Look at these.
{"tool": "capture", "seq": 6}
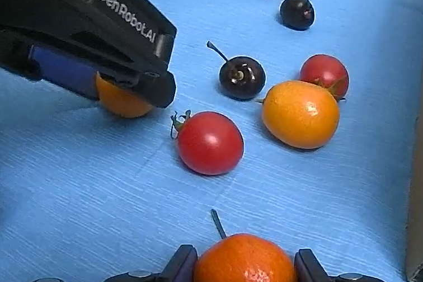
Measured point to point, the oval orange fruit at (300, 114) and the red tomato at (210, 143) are 50 mm apart.
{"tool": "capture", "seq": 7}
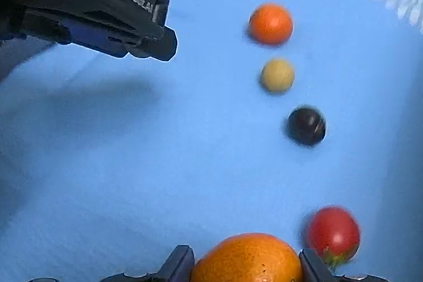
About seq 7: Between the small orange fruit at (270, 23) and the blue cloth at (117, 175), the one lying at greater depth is the small orange fruit.
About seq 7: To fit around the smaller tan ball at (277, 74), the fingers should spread 27 mm.
